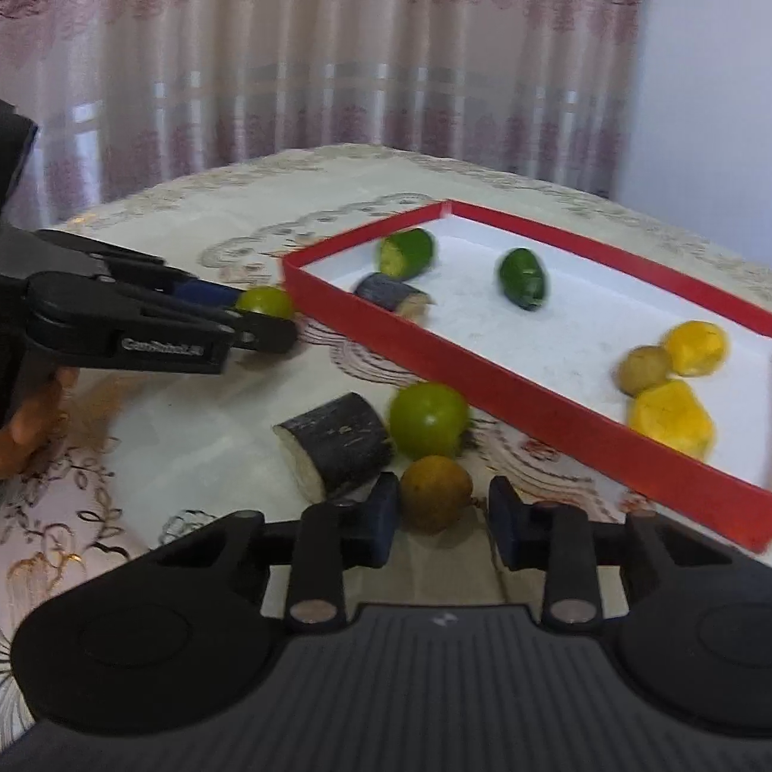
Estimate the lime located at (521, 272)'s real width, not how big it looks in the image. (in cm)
3.1 centimetres
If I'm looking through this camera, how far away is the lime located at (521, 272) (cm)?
28.1 centimetres
